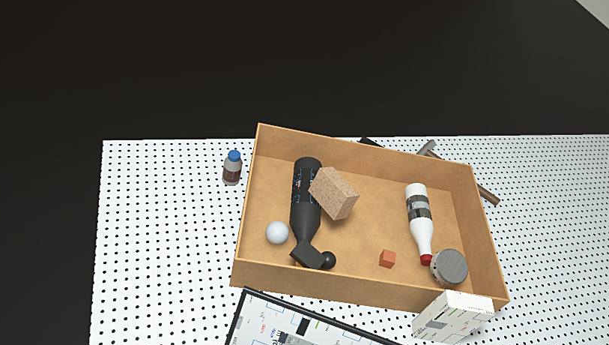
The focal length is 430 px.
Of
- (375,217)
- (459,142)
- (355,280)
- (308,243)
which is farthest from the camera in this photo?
(459,142)

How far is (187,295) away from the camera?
35.32 inches

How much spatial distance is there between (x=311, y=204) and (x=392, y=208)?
0.890 feet

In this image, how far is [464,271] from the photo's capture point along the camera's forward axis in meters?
1.010

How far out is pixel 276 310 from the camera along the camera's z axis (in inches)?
29.07

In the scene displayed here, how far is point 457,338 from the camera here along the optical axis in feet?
3.055

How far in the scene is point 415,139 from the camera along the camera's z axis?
1.395 metres

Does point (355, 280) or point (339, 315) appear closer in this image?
point (355, 280)

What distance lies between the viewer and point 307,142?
114.7 centimetres

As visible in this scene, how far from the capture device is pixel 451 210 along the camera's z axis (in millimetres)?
1223

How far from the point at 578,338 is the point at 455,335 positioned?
372 millimetres

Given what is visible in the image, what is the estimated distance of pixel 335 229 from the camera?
1.088 meters

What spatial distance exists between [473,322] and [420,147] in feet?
2.104

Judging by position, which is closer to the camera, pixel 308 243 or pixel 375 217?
pixel 308 243

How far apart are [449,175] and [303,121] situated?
5.302 ft

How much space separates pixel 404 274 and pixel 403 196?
24.8 centimetres

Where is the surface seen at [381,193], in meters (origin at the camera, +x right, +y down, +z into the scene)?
(0.217, 0.058, 1.206)

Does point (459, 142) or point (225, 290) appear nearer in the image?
point (225, 290)

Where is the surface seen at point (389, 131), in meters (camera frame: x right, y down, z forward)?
(0.567, -0.274, 2.867)

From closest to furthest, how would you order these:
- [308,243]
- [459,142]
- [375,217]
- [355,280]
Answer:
[355,280]
[308,243]
[375,217]
[459,142]

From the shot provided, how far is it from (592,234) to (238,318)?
1.129m

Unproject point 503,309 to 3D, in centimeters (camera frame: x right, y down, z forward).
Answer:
(49.1, 33.7, 105.1)

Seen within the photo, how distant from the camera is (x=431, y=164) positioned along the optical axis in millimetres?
1188
